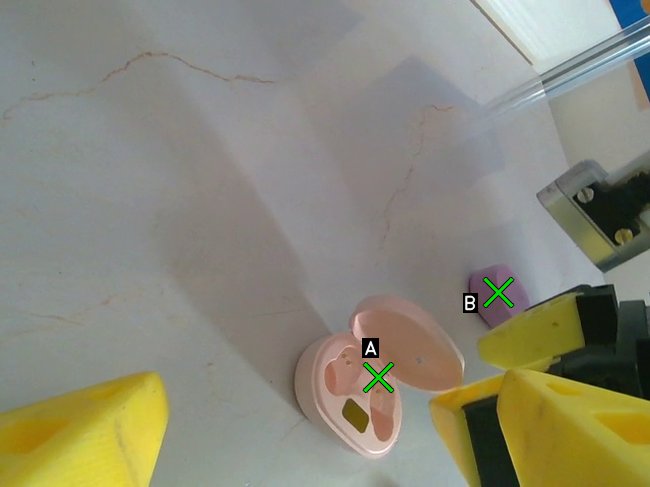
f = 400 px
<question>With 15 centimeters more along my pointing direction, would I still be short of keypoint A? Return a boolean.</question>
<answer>False</answer>
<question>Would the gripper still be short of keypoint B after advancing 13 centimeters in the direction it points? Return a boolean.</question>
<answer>True</answer>
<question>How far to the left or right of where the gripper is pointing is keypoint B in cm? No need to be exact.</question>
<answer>Right: 12 centimeters.</answer>
